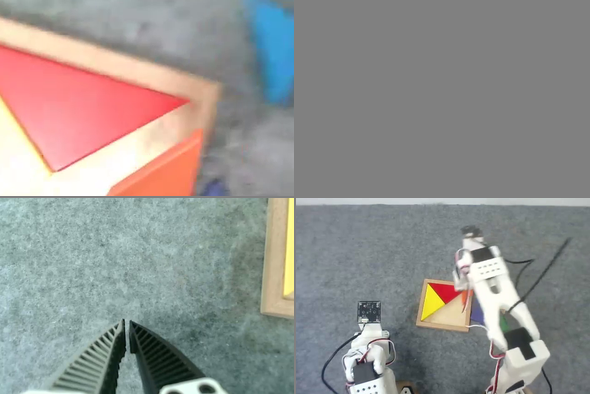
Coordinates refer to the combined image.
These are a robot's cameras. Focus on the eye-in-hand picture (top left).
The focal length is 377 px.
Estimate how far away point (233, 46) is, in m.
0.165
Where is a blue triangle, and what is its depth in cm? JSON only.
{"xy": [283, 48], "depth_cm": 15.5}
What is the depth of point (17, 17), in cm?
16.8
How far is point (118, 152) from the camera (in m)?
0.176
